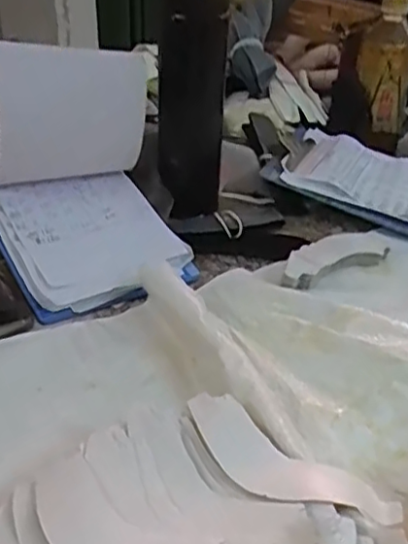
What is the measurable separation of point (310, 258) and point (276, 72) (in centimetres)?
36.3

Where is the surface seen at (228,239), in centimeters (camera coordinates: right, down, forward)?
(2.5, -3.2, 63.2)

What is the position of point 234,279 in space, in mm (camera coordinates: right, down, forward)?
(27, 7, 568)

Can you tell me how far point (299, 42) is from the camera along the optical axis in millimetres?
900

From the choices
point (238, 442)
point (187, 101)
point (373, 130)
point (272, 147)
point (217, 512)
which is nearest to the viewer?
point (217, 512)

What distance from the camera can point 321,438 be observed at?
0.395 metres

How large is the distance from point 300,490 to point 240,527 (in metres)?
0.040

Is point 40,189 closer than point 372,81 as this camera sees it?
Yes

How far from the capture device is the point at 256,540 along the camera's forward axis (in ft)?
0.963

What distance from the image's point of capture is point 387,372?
440 mm

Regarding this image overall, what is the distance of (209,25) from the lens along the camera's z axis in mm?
597

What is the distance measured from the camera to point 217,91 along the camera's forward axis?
64.0cm

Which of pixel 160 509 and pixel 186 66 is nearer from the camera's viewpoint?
pixel 160 509

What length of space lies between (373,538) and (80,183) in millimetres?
448

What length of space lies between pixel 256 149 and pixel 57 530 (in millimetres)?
540

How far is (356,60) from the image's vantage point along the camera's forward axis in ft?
2.748

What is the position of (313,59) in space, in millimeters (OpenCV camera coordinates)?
(145, -280, 863)

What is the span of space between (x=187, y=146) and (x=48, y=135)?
140mm

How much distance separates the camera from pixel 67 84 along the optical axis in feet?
2.110

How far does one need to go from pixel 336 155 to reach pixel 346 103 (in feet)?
0.459

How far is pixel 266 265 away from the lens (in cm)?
60.4

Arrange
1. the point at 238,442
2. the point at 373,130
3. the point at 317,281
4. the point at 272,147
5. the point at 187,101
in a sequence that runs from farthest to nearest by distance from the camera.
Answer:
the point at 373,130 → the point at 272,147 → the point at 187,101 → the point at 317,281 → the point at 238,442
